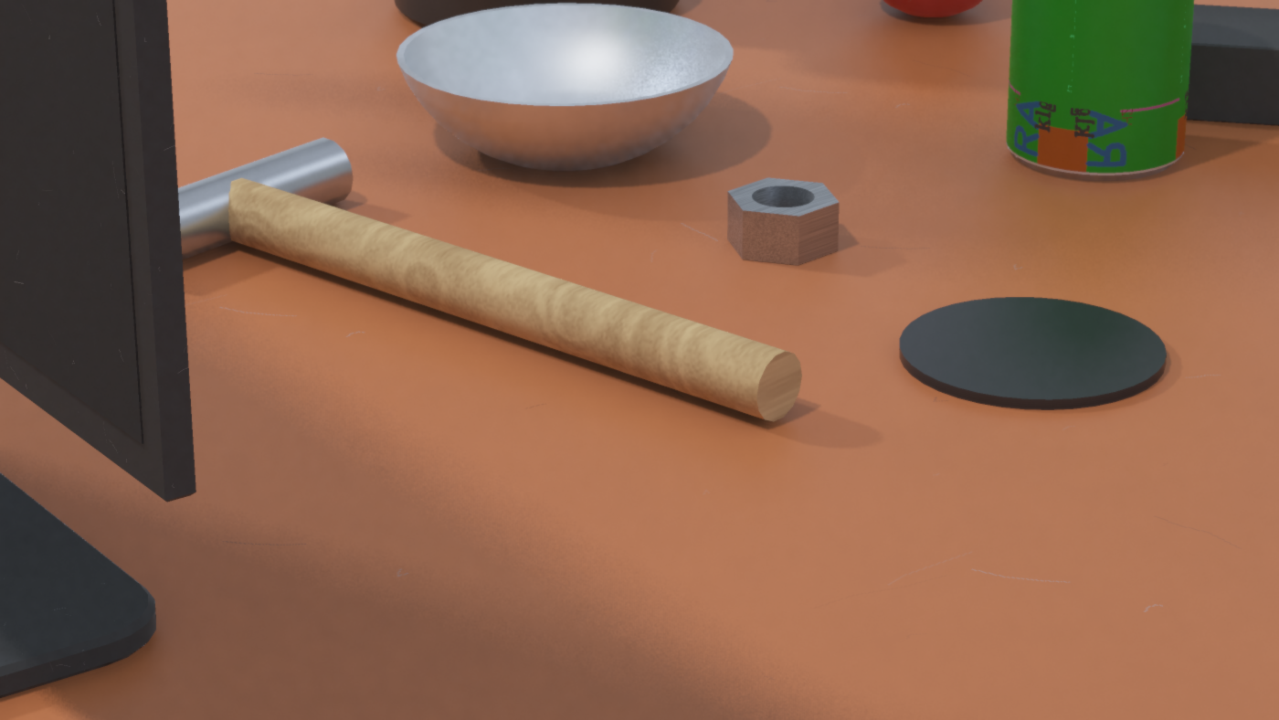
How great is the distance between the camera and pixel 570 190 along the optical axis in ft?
4.41

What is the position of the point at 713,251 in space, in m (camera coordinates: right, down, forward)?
(0.029, -0.042, 1.281)

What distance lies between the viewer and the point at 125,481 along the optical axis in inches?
42.89

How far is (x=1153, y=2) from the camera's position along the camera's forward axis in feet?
4.34

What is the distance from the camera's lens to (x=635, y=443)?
3.662 feet

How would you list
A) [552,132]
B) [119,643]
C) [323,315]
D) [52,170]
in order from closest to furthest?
[52,170], [119,643], [323,315], [552,132]

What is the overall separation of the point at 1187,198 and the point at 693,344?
0.29 metres

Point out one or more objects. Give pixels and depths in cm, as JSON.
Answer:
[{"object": "bowl", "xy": [565, 72], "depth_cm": 143.8}, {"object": "hammer", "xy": [474, 282], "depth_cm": 119.7}]

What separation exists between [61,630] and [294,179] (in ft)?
1.19

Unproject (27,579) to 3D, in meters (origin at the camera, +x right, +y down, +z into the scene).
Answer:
(-0.185, 0.067, 1.001)

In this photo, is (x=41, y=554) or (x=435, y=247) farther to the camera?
(x=435, y=247)

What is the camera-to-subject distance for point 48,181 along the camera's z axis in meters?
0.77

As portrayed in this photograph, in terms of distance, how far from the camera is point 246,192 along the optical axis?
1273 millimetres

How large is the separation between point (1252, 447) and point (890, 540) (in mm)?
145

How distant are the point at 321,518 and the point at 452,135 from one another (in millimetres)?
376

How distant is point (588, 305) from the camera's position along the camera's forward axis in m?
1.17

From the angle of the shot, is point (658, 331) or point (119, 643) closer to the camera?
point (119, 643)

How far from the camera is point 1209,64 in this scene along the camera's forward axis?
1413 mm
